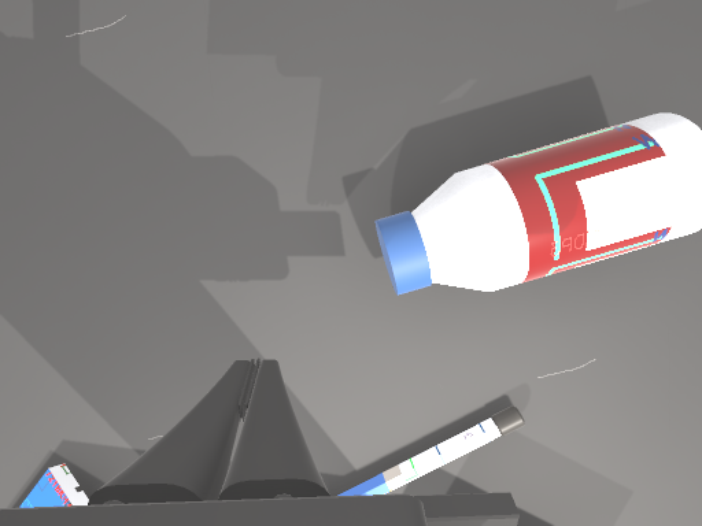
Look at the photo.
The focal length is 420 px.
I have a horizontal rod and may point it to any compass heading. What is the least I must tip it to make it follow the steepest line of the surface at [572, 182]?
about 21 deg
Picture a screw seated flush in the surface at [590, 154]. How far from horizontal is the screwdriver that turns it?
about 47 deg
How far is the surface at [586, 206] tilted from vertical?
about 90 deg
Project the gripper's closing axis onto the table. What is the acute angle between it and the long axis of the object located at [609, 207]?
about 15 deg
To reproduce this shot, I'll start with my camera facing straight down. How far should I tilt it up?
about 4 deg
